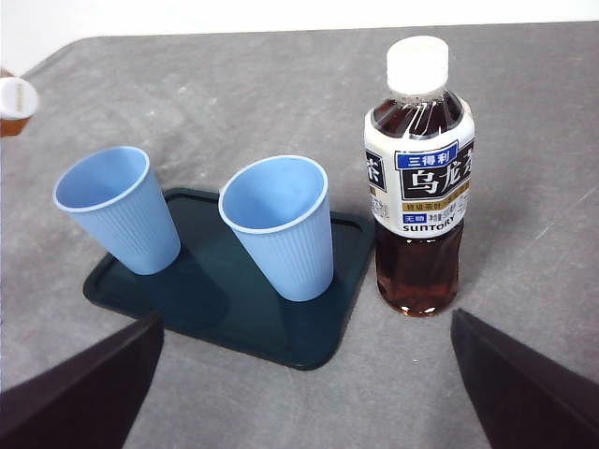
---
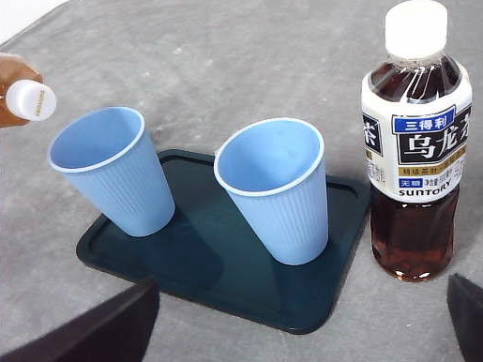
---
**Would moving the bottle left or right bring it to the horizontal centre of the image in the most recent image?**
Left.

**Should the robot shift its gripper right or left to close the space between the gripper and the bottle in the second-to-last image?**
Right.

